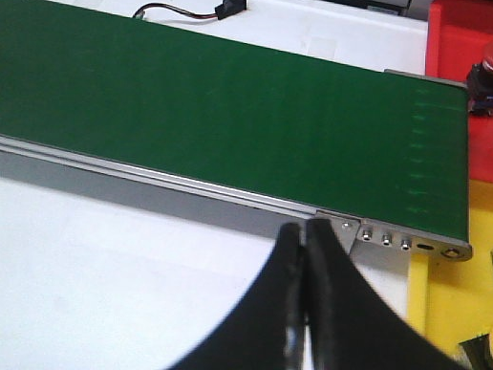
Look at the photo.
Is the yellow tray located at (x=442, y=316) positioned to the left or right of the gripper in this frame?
right
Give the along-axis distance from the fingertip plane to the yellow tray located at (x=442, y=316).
roughly 7.8 inches
